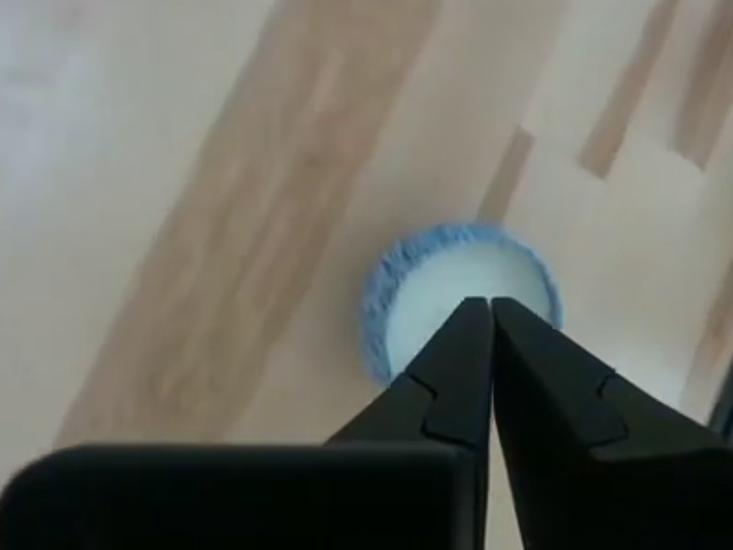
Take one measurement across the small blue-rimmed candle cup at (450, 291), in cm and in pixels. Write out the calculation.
Physical size ≈ 6.3 cm
Opposite edges: (361, 320), (542, 262)
Size in pixels = sqrt((542 - 361)^2 + (320 - 262)^2) = 190 px
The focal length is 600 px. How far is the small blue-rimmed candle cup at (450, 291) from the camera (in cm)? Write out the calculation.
Distance from the camera = focal length * physical size / size in pixels = 600 * 6.3 / 190 = 19.9 cm
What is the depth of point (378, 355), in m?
0.185
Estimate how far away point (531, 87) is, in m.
0.229
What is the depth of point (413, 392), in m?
0.069
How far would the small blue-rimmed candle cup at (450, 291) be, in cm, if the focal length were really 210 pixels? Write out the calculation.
Distance from the camera = focal length * physical size / size in pixels = 210 * 6.3 / 190 = 7.0 cm
